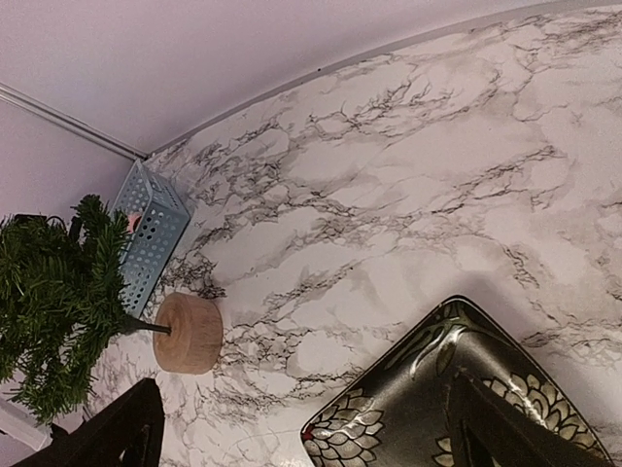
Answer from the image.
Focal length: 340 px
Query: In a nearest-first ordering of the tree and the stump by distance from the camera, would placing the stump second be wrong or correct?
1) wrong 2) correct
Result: 2)
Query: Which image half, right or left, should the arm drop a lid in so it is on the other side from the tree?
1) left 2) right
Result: 2)
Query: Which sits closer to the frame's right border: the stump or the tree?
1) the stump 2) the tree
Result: 1)
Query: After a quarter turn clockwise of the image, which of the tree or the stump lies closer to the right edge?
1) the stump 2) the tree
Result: 2)
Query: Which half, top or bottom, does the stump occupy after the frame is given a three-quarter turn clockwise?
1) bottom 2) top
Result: 1)
